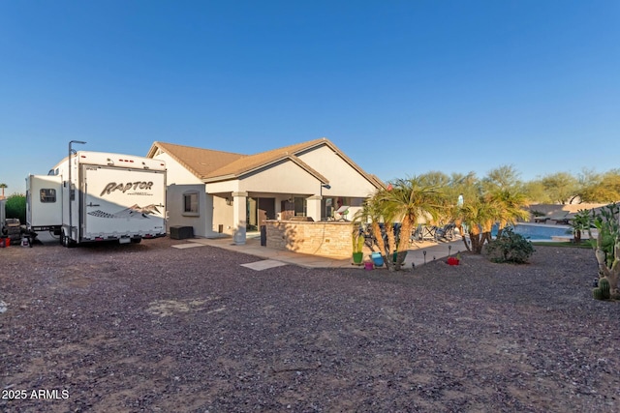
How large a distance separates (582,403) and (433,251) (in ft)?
35.9

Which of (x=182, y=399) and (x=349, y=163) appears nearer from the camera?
(x=182, y=399)

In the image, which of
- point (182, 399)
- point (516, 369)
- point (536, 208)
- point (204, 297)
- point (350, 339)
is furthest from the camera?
point (536, 208)

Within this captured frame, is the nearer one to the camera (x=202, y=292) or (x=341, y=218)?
(x=202, y=292)

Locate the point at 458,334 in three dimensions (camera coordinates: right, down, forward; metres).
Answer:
(2.21, 1.90, 4.79)

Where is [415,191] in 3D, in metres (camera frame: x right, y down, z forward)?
(2.97, -0.41, 9.12)

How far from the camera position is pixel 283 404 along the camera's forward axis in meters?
3.04

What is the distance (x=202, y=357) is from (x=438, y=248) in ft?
42.9

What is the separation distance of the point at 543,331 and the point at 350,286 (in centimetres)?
387

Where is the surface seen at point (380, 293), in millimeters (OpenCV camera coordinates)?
(1554, 1929, 7137)

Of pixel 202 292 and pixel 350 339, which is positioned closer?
pixel 350 339

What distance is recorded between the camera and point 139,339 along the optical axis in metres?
4.61

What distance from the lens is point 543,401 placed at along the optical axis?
3074 mm

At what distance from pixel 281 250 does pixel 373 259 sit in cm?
470

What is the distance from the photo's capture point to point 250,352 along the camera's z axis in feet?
13.7

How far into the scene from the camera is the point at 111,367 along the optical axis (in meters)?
3.76

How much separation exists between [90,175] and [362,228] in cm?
1041

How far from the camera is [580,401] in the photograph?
3.06 m

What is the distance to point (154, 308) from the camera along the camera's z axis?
6.10m

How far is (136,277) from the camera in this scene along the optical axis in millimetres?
8688

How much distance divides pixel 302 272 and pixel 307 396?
6.28 meters

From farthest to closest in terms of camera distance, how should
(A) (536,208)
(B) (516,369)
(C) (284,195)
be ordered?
1. (A) (536,208)
2. (C) (284,195)
3. (B) (516,369)

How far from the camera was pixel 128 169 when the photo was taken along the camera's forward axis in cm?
1240
